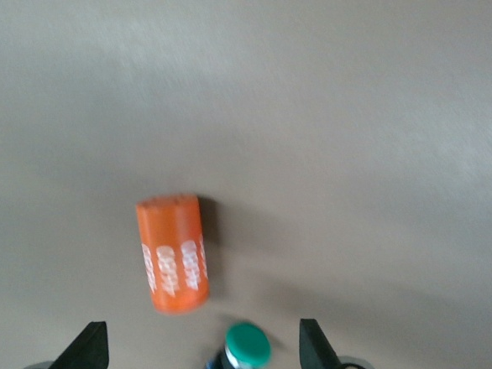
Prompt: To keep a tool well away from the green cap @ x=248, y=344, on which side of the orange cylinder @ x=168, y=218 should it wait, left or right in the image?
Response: Left

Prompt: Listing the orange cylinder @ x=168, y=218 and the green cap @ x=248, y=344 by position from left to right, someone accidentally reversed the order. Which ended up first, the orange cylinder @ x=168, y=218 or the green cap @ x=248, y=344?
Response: The green cap

